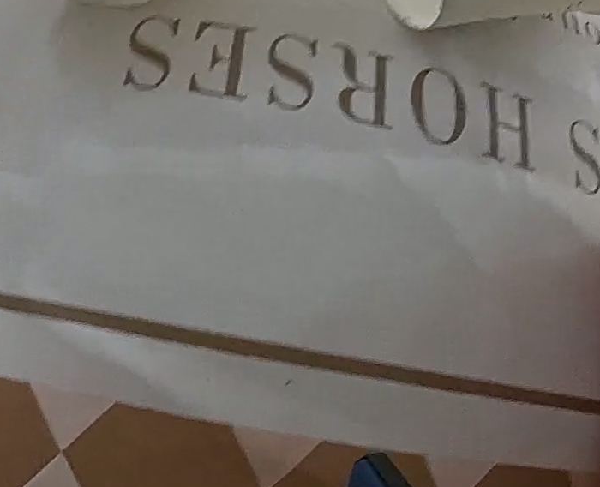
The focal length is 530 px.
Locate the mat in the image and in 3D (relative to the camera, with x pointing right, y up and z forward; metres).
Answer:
(62,209), at (-0.071, 0.011, 0.149)

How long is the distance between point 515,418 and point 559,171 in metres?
0.088

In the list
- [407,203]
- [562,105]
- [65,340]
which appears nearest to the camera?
[65,340]

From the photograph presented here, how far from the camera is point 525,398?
0.529ft

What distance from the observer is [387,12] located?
0.181 meters

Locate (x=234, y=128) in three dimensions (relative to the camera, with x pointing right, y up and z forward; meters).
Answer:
(-0.019, 0.036, 0.162)

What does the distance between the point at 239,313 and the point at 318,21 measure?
10.4 centimetres

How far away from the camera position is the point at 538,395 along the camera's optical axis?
0.162 metres

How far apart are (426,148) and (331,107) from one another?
3.4 cm

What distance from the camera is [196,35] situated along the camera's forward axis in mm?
167

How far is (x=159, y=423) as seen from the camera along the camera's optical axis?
14.1cm

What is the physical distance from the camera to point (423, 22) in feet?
0.557

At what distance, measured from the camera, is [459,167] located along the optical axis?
17.2cm

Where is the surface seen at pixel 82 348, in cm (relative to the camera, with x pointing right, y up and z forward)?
(-6.3, -3.0, 14.2)

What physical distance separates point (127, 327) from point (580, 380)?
15.6cm

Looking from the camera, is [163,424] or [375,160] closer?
[163,424]

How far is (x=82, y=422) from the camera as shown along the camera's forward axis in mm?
137

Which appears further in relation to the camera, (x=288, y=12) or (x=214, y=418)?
(x=288, y=12)
